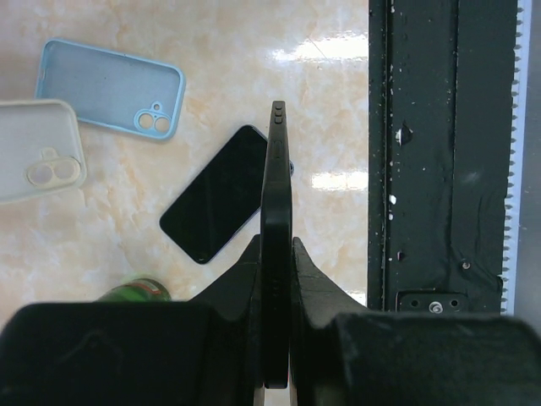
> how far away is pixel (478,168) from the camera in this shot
324 millimetres
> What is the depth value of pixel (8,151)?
257 millimetres
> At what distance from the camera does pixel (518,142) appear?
320 millimetres
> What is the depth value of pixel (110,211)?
360 millimetres
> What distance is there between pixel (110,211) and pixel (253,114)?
188 millimetres
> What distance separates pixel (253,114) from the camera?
339 millimetres
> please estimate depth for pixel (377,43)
326 millimetres
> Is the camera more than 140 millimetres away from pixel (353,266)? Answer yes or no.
yes
